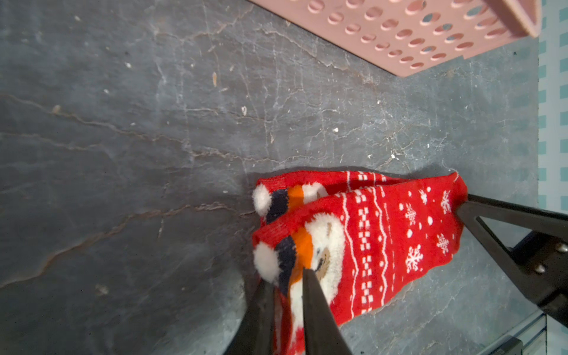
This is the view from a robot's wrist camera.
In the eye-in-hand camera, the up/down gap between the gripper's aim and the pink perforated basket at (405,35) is 4 in up.
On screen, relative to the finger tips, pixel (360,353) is lower.
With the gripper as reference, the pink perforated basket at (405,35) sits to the right.
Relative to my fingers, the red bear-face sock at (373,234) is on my right.
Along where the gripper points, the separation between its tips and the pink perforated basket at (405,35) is 4 in.
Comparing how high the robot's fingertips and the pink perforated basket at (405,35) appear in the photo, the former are lower.
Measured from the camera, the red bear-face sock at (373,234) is 6 in away.
